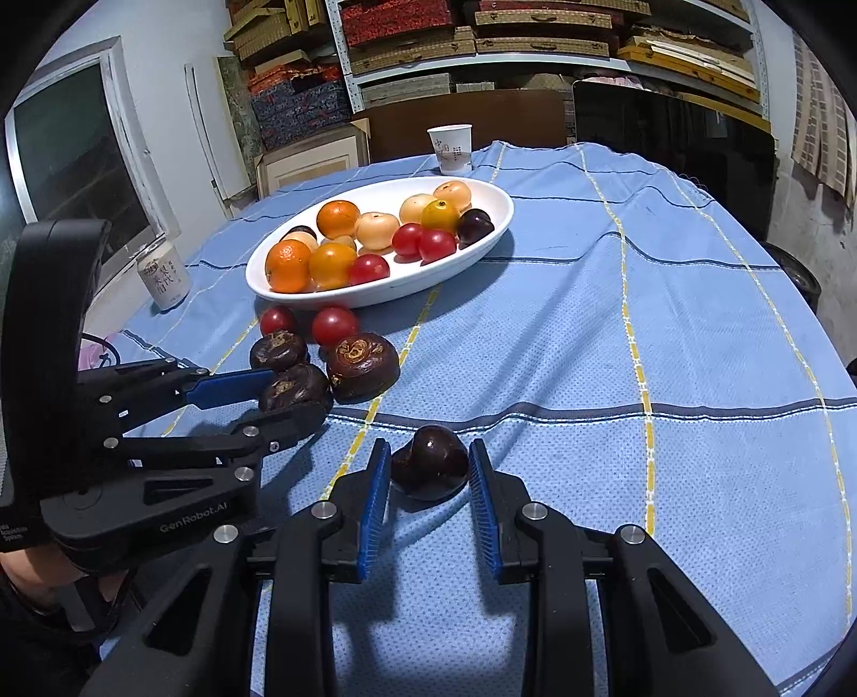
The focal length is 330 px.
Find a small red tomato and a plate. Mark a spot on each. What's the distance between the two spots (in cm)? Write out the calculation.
Small red tomato: at (335, 323), depth ≈ 20.0 cm
Plate: at (385, 197), depth ≈ 36.8 cm
Difference in the image plane ≈ 18.1 cm
Depth difference = 36.8 − 20.0 = 16.8 cm
Total distance = √(difference in the image plane² + depth difference²) = √(18.1² + 16.8²) = 24.7 cm
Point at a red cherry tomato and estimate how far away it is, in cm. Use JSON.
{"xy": [370, 267], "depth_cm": 22.0}
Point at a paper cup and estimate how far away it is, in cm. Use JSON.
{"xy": [453, 146], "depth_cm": 44.0}
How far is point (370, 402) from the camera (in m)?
0.178
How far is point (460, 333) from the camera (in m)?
0.206
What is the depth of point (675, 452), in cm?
12.3
